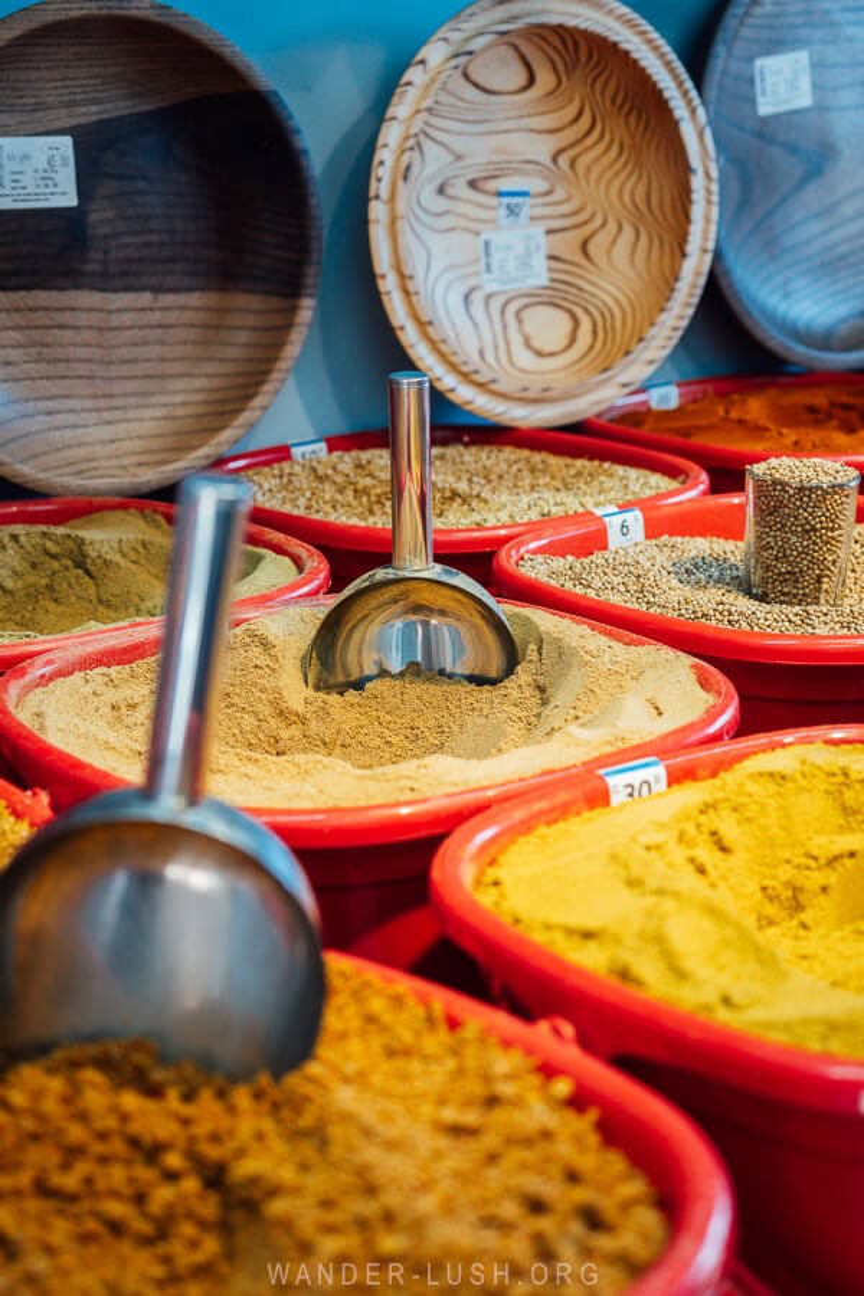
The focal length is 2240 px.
| the spot at (192,185) z-depth (feet) | 5.9 |
| the pile of ground spice at (382,716) range from camera (feet) | 4.5 |
| estimated depth of the red plastic tub at (454,539) (feet) | 5.5 |
| the yellow seed pile at (452,487) camera range (feet) | 6.0 |
| camera range to the small metal scoop at (411,586) (feet) | 4.5 |
| camera depth of the spot at (558,257) (feet) | 6.6 |
